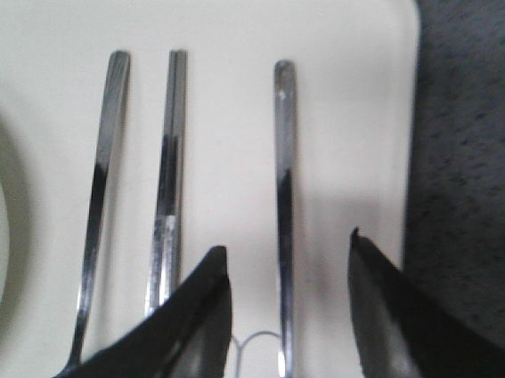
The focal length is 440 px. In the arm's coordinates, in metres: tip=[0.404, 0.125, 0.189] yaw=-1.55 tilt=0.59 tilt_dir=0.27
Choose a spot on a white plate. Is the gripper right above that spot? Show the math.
White plate: pixel (337, 13)
Going straight down, the gripper lands at: (320, 264)
Offset right in the image ≈ 0.012 m
Offset up in the image ≈ 0.110 m
Image right, in the arm's axes = (cos(yaw), sin(yaw)) = (cos(-1.55), sin(-1.55)) = (0.021, -1.000)
Image up, in the arm's axes = (-sin(yaw), cos(yaw)) = (1.000, 0.021)
Move = offset right × image right + offset up × image up = 0.012 × (0.021, -1.000) + 0.110 × (1.000, 0.021) = (0.110, -0.010) m
Target = tip + move = (0.404, 0.125) + (0.110, -0.010) = (0.514, 0.115) m
Distance to move = √(0.110² + (-0.010)²) = 0.110 m
Lined up (within 0.02 m)? 0.110 ≥ 0.02, so no
